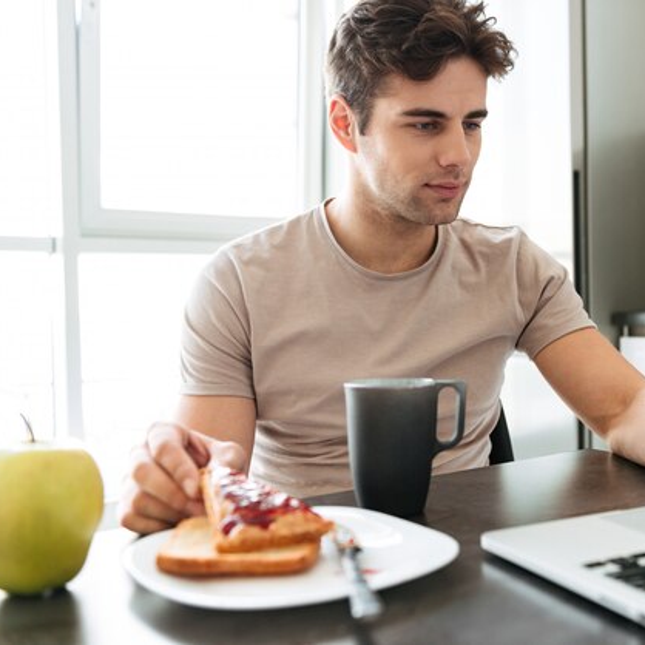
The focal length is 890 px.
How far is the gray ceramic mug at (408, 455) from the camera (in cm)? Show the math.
Edge pixels: (405, 378), (405, 519)
Actual size across the line of sight ~ 12.7 cm
Apparent size = 519 - 378 = 141 px
Distance = focal length * actual size / apparent size = 890 * 12.7 / 141 = 80.2 cm
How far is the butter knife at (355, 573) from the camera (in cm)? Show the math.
Edge pixels: (344, 526), (368, 622)
Actual size across the line of sight ~ 6.1 cm
Apparent size = sqrt((368 - 344)**2 + (622 - 526)**2) = 99 px
Distance = focal length * actual size / apparent size = 890 * 6.1 / 99 = 54.8 cm
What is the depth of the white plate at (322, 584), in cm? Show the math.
Edge pixels: (139, 586), (449, 535)
Actual size across the line of sight ~ 20.9 cm
Apparent size = sqrt((449 - 139)**2 + (586 - 535)**2) = 314 px
Distance = focal length * actual size / apparent size = 890 * 20.9 / 314 = 59.2 cm
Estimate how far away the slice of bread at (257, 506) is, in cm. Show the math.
Edge pixels: (201, 474), (328, 531)
Actual size across the line of sight ~ 10.0 cm
Apparent size = sqrt((328 - 201)**2 + (531 - 474)**2) = 139 px
Distance = focal length * actual size / apparent size = 890 * 10.0 / 139 = 64.0 cm
